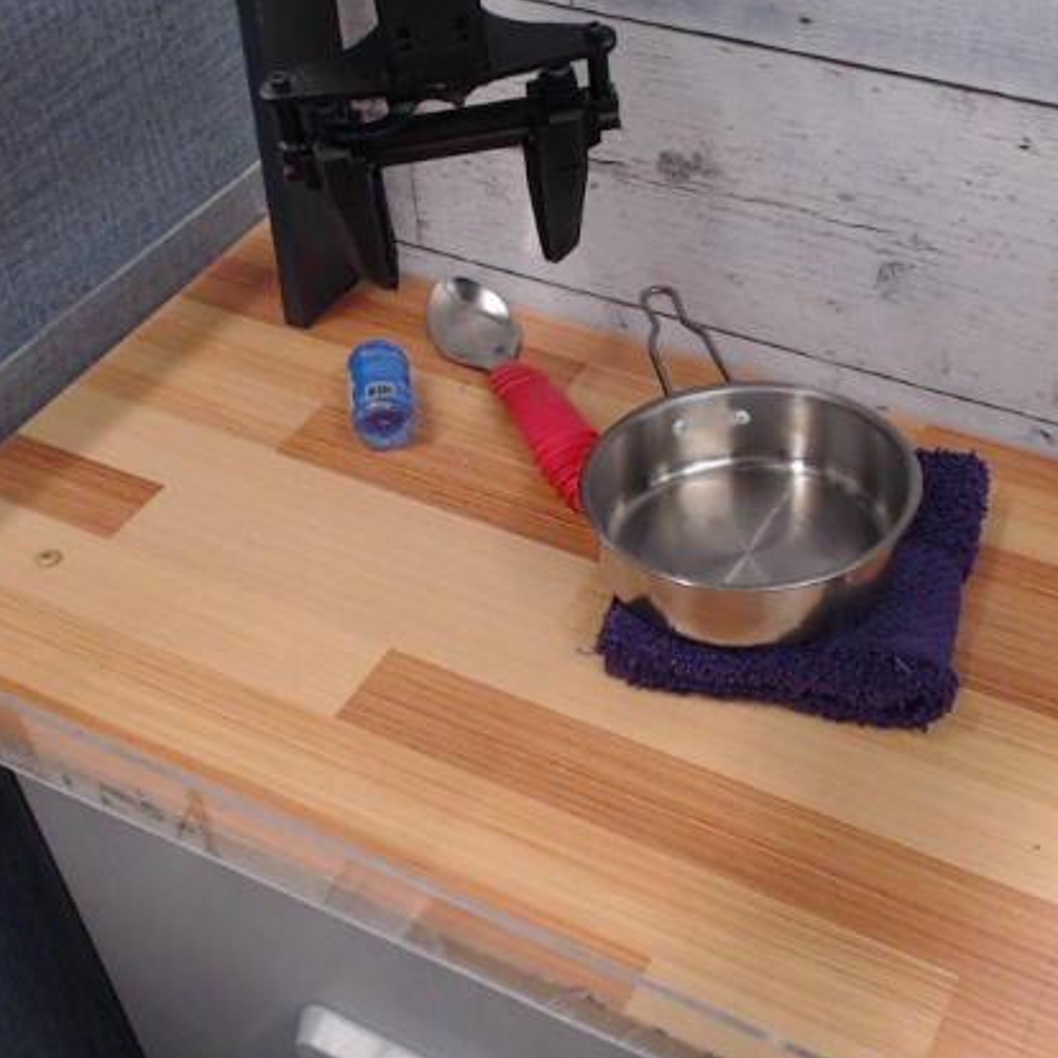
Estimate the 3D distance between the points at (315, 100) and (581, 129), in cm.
7.7
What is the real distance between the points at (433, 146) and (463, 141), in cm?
0.9
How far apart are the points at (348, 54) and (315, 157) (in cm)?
3.1
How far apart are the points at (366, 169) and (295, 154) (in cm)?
2.3
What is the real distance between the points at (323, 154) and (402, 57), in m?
0.037
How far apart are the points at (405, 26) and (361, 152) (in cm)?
4.1
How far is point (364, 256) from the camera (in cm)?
47.9
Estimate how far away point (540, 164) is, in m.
0.463
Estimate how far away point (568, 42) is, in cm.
45.1
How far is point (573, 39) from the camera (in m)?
0.452
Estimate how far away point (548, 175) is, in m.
0.466
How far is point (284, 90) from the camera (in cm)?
44.7
